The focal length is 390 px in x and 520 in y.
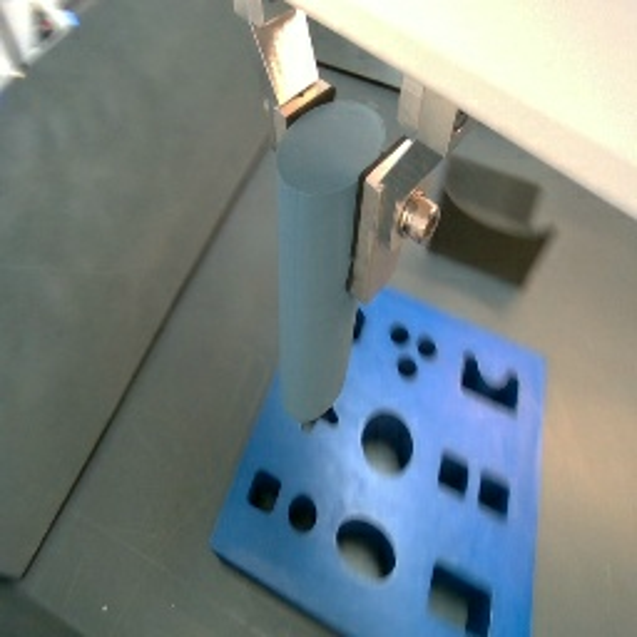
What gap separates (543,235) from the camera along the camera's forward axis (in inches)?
15.92

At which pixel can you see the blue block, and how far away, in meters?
(319, 491), 0.305 meters

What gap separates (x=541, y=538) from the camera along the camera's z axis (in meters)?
0.338

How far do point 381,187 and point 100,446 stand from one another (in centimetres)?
35.8

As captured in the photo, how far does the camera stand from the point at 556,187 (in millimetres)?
532

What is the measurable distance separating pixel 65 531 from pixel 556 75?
1.337 ft

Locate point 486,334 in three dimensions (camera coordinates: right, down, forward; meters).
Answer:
(0.167, 0.010, 0.370)

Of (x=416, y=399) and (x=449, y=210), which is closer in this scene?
(x=416, y=399)

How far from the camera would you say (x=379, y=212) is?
11.5 cm

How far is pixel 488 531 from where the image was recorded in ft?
0.965

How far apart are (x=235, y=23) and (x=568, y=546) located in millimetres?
590

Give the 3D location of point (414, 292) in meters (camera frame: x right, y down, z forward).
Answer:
(0.120, -0.025, 0.452)

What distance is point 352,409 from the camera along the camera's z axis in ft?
1.099

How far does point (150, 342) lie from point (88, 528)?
0.467 ft

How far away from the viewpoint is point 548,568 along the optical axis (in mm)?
328

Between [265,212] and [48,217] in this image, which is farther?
[265,212]

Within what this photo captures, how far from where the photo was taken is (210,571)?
325mm

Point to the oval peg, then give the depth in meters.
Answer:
(322, 262), 0.128 meters

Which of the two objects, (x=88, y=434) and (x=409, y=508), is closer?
(x=409, y=508)
